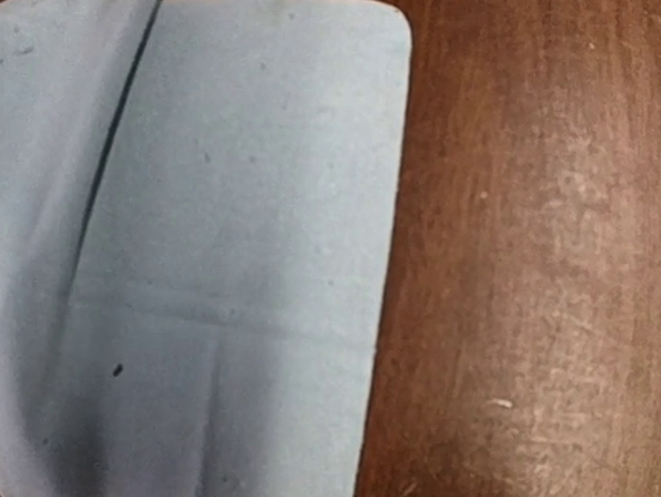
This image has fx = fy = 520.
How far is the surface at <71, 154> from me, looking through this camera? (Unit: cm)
Depth: 11.0 centimeters.

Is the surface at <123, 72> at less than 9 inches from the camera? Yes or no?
Yes.

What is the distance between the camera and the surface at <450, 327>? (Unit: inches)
Close to 3.7 inches.

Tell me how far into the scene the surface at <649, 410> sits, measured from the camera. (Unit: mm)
The surface at <649, 410> sits about 87 millimeters away.

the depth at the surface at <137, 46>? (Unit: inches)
I'd say 4.4 inches.

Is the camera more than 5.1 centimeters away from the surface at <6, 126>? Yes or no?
Yes.

